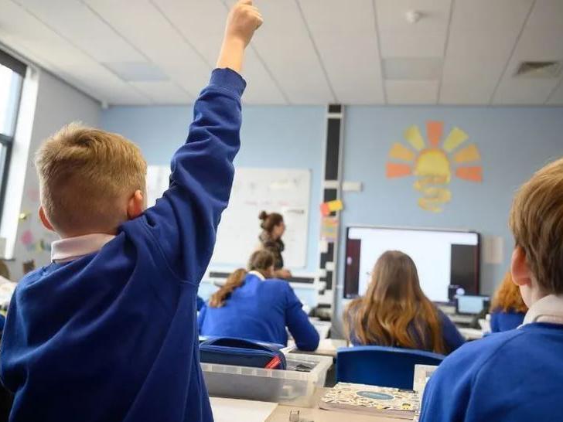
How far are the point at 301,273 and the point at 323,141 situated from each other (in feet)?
4.43

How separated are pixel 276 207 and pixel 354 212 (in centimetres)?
79

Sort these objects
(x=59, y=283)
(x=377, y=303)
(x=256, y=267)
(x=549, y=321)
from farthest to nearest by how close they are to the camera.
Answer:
(x=256, y=267), (x=377, y=303), (x=59, y=283), (x=549, y=321)

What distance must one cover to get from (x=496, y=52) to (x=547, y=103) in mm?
1323

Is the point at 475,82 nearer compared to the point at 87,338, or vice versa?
the point at 87,338

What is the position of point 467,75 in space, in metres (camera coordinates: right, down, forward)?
(1.56, -1.14, 4.39)

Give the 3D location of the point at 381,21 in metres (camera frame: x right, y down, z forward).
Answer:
(0.69, -1.30, 3.63)

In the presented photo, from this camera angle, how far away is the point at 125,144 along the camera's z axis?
2.93ft

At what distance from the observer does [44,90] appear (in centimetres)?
515

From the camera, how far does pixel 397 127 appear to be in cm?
524

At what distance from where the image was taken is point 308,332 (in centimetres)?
258

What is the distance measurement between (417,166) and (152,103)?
292 centimetres

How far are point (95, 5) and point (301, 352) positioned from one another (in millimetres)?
2800

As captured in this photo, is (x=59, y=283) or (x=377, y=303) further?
(x=377, y=303)

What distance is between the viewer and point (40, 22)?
408cm

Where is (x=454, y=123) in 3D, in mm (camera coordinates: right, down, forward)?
(1689, -857, 5132)

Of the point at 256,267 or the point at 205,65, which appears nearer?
the point at 256,267

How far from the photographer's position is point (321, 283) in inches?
203

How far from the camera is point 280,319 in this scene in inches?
101

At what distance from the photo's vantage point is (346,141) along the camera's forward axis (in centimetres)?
532

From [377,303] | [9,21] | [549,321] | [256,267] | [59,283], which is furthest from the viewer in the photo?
[9,21]

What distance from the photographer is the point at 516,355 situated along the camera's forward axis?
631 mm

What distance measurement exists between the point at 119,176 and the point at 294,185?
4536mm
